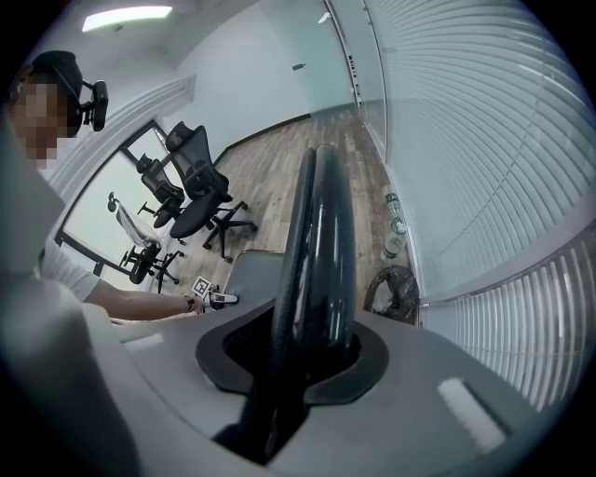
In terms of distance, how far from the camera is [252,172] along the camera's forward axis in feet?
5.794

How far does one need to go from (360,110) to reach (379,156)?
4.714 feet

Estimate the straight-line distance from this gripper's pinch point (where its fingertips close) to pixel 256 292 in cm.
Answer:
43.1

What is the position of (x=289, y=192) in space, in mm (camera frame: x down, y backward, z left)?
(-386, -1288, 104)

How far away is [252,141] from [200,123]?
1230 millimetres

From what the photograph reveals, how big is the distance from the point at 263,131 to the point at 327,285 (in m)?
3.298

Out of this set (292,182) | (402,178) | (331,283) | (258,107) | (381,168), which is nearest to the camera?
(331,283)

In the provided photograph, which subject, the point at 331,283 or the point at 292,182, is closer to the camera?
the point at 331,283

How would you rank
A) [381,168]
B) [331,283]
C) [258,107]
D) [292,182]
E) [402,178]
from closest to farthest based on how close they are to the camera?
[331,283] < [402,178] < [381,168] < [292,182] < [258,107]

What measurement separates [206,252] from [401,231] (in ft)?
5.190

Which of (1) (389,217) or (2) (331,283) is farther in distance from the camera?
(1) (389,217)

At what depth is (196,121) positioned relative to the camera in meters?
2.034

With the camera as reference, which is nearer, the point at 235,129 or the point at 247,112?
the point at 247,112

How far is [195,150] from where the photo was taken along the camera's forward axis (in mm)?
901

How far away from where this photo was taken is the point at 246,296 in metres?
0.478

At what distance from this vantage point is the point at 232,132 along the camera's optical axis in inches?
97.20

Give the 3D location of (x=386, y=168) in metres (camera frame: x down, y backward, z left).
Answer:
(-0.530, -0.977, -0.702)

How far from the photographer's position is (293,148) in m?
1.712

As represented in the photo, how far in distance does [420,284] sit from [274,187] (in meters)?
1.409

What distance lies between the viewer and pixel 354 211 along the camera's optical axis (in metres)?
0.952

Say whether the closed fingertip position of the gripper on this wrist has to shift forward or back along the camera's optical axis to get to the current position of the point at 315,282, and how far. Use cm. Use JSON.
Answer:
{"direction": "back", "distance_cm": 4.4}

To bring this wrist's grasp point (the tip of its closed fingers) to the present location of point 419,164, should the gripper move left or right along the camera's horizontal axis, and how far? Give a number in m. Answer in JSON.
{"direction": "right", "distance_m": 0.538}

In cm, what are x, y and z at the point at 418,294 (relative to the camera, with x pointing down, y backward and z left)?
(26.5, -47.4, -51.1)

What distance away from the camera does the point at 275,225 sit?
3.747ft

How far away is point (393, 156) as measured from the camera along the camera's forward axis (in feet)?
2.610

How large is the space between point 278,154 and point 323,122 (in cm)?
95.0

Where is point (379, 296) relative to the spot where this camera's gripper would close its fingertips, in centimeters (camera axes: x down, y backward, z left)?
(23.4, -45.1, -36.6)
